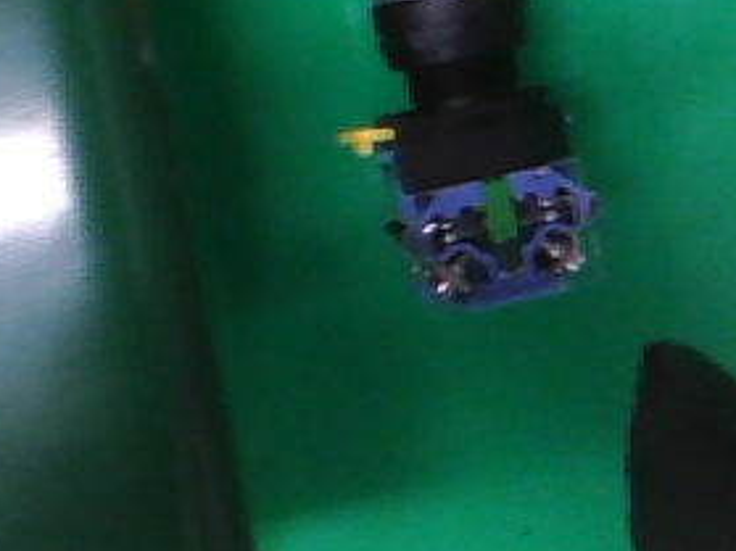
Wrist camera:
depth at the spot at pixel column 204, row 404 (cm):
20.2
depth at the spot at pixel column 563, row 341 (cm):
27.3
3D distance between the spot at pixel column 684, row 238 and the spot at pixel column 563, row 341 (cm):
3.3
